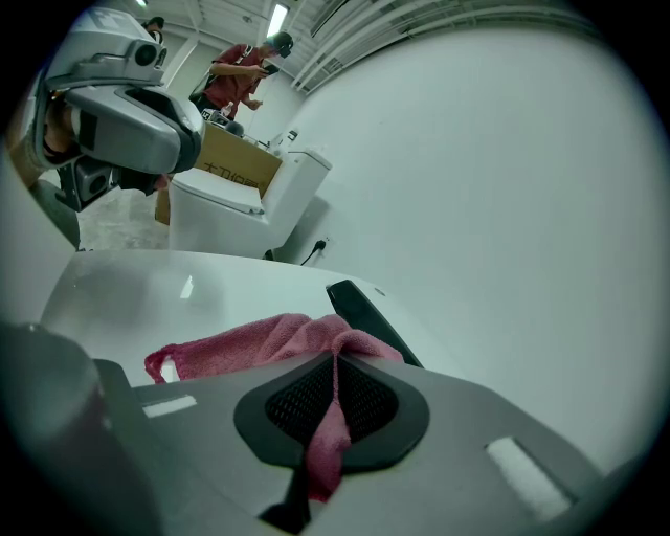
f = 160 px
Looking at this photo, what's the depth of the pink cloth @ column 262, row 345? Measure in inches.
4.3 inches.
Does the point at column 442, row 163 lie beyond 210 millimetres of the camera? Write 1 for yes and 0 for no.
1
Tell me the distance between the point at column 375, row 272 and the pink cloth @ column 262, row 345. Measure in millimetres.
388 millimetres
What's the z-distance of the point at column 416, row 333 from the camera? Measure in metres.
Looks like 0.207 metres.
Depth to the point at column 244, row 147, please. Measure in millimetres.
Close to 663 millimetres.
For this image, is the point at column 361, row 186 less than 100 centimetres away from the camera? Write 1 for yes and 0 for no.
1
